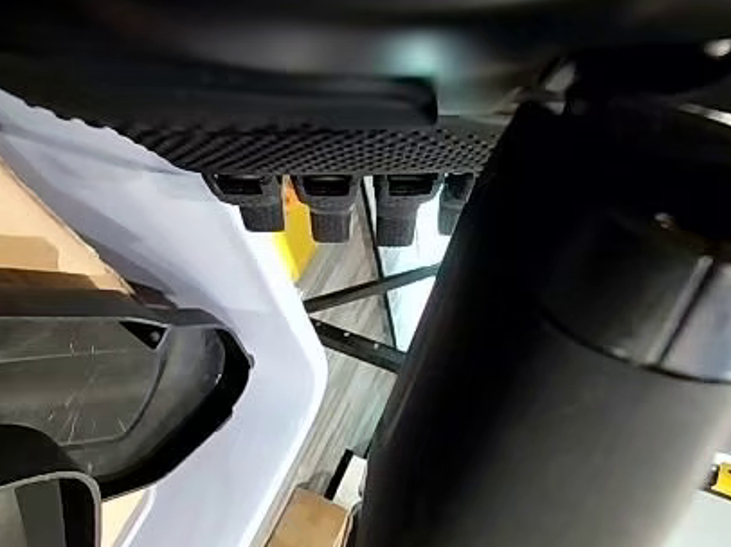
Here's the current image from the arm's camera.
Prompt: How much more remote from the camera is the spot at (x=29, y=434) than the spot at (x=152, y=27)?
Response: approximately 16.1 cm

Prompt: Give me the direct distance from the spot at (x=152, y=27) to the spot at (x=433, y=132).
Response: approximately 3.9 cm

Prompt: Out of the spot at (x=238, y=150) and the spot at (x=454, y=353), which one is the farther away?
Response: the spot at (x=238, y=150)

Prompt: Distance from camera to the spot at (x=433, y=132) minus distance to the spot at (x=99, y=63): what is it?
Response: approximately 2.2 cm

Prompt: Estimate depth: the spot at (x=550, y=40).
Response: approximately 4.9 cm

